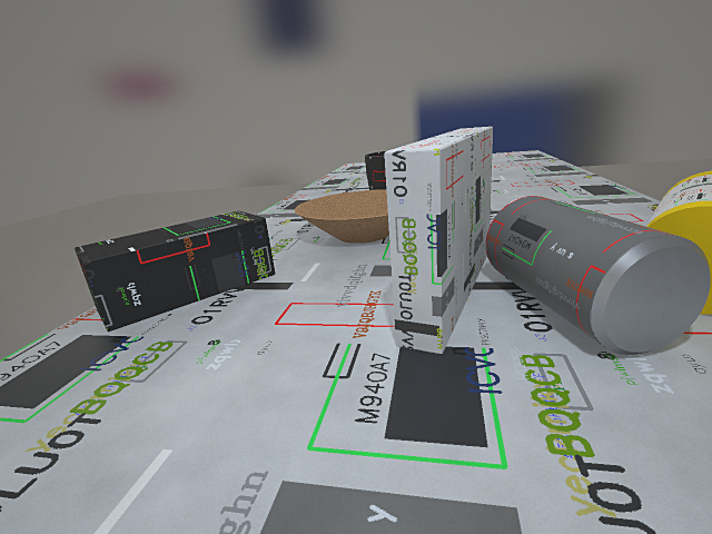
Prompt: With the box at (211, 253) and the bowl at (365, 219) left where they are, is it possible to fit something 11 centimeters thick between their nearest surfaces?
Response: Nope

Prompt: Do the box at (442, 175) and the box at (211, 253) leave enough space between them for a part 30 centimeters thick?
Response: Nope

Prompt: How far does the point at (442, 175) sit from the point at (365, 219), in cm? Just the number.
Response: 19

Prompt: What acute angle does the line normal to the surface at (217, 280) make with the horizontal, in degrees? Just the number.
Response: 0

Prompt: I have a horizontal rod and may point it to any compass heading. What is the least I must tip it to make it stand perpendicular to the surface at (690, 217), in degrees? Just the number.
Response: 0

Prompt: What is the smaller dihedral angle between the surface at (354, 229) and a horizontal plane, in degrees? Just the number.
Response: 40

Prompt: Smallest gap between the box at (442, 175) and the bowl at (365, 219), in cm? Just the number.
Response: 5

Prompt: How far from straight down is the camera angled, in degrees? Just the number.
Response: 69

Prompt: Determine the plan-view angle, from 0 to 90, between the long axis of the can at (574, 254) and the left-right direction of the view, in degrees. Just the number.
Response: 81

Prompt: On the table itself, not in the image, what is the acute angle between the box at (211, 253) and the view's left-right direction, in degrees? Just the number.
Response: 40

